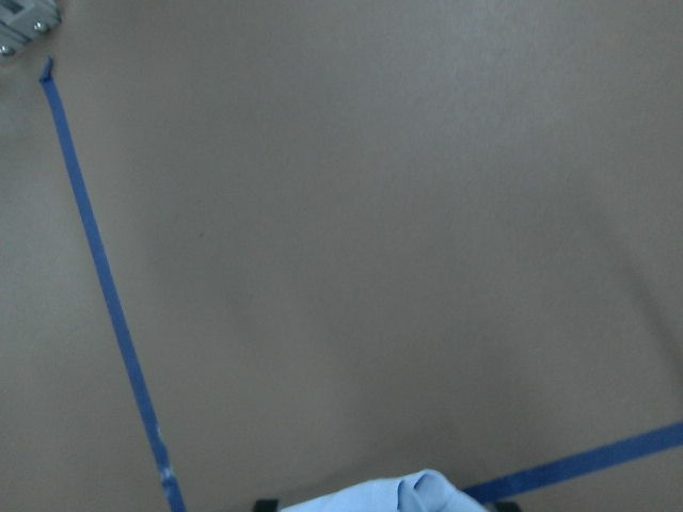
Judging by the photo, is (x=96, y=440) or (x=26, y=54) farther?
(x=26, y=54)

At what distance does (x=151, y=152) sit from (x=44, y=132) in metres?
0.09

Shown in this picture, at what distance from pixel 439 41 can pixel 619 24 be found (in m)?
0.09

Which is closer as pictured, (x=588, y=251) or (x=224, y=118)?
(x=588, y=251)

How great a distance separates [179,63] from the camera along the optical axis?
319 mm

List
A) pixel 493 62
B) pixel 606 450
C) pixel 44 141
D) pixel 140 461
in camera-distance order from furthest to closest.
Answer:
pixel 44 141
pixel 140 461
pixel 493 62
pixel 606 450

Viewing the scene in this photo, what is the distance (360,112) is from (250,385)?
16.9 centimetres

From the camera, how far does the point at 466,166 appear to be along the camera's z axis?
262mm

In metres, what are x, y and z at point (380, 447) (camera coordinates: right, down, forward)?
(0.020, 0.101, 0.259)

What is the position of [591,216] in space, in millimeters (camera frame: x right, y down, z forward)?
(122, -19, 242)

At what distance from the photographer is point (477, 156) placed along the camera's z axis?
26.1 centimetres

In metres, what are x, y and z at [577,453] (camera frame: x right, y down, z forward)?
(0.112, 0.095, 0.234)

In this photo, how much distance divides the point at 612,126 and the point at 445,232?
0.314ft

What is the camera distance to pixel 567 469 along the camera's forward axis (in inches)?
9.23

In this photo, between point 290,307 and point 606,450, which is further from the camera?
point 290,307

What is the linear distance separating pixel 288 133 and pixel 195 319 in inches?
4.92

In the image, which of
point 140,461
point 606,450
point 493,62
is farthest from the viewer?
point 140,461

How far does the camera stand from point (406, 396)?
25.8 centimetres

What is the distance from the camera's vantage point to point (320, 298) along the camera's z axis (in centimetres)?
27.8

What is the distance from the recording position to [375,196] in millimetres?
274

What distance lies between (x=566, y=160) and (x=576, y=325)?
8.2 cm

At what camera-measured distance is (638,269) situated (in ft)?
0.77

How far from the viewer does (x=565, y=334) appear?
0.789 ft
